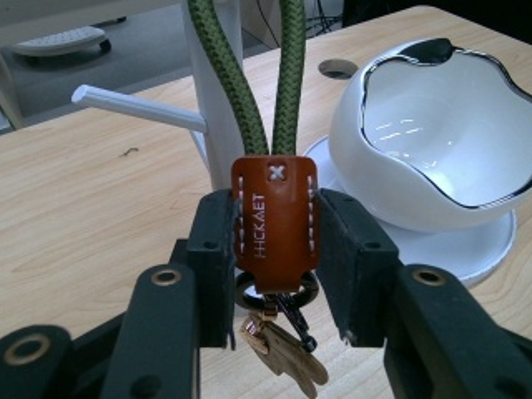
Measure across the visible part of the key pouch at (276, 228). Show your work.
True size ≈ 3.6 cm
Opposite edges: (274, 157), (278, 292)
Apparent size = √((278 - 274)² + (292 - 157)²) = 135 px
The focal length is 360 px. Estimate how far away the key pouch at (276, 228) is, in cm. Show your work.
Distance = focal length · true size / apparent size = 360 · 3.6 / 135 = 9.6 cm
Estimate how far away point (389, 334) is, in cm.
7.6
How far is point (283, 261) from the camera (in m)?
0.097
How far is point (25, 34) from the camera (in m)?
1.167
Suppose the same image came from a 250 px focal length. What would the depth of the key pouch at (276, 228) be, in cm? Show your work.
Distance = focal length · true size / apparent size = 250 · 3.6 / 135 = 6.7 cm
